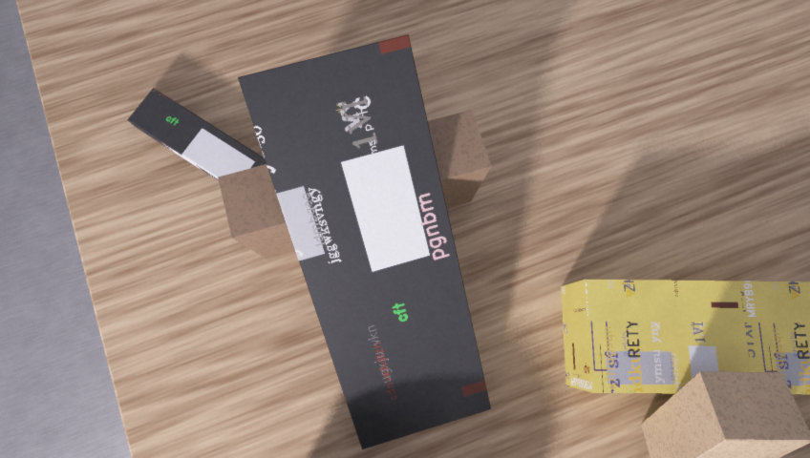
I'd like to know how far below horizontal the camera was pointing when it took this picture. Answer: 78°.
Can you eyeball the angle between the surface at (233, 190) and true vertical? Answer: 90°.
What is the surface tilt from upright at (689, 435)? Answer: 0°.
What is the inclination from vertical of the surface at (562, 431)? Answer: 90°.
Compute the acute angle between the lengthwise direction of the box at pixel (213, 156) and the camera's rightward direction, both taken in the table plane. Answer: 33°.
